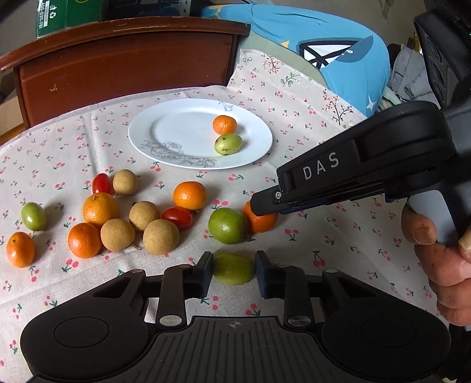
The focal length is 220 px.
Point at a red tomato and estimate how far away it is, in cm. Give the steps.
Position in the image: (179, 216)
Edges: (167, 209), (191, 225)
Size in the image = √((191 - 167)² + (225 - 209)²) = 29 px
Actual size ≈ 2.5 cm
Depth = focal length · actual size / size in the image = 220 · 2.5 / 29 = 19.0 cm
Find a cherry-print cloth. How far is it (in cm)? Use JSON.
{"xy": [49, 166], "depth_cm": 21.1}
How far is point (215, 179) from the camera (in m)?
0.243
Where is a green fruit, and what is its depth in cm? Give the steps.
Position in the image: (226, 225)
Edges: (208, 223), (246, 228)
Size in the image = √((246 - 208)² + (228 - 223)²) = 38 px
Actual size ≈ 3.1 cm
Depth = focal length · actual size / size in the image = 220 · 3.1 / 38 = 17.9 cm
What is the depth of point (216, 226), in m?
0.174
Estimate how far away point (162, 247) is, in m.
0.159
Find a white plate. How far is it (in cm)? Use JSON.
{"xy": [174, 132], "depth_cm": 29.2}
